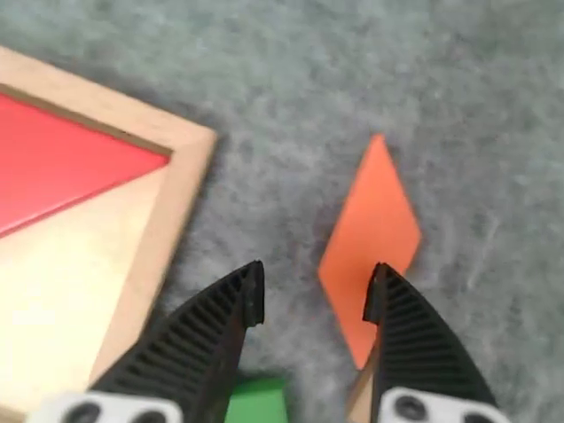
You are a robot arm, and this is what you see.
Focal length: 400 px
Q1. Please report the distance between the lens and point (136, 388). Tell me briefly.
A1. From where the picture was taken, point (136, 388) is about 79mm away.

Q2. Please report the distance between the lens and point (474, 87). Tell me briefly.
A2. From where the picture was taken, point (474, 87) is about 131mm away.

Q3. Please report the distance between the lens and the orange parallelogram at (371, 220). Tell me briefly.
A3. From where the picture was taken, the orange parallelogram at (371, 220) is about 132mm away.

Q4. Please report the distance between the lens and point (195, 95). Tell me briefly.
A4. From where the picture was taken, point (195, 95) is about 129mm away.

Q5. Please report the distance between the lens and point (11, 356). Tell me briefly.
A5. From where the picture was taken, point (11, 356) is about 135mm away.

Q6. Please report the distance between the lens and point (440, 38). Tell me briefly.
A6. From where the picture was taken, point (440, 38) is about 129mm away.

